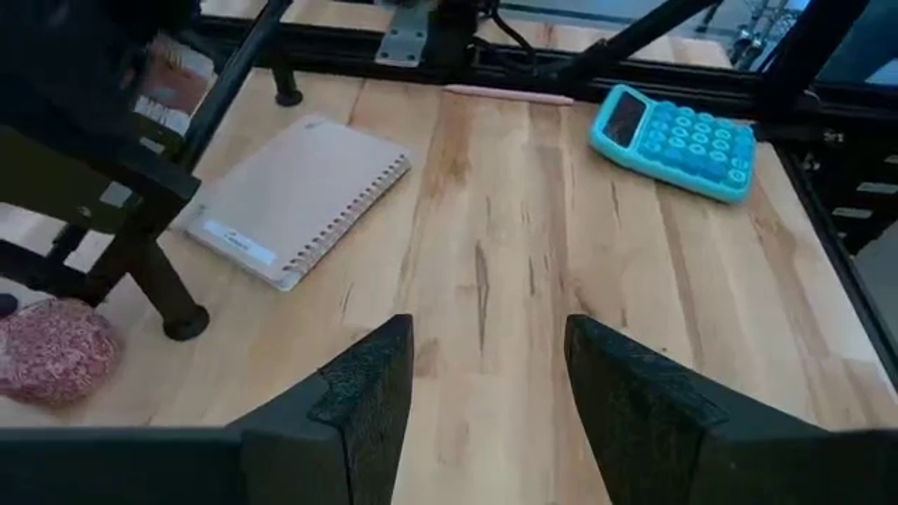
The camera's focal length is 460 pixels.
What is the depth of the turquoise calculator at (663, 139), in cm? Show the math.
Physical span ≈ 15.2 cm
Opposite edges: (596, 117), (752, 169)
Span in the image = √((752 − 596)² + (169 − 117)²) = 164 px
Distance from the camera = focal length × physical span ÷ span in the image = 460 × 15.2 ÷ 164 = 42.6 cm
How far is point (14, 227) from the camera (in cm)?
36.8
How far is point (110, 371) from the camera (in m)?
0.292
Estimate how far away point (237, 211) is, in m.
0.384
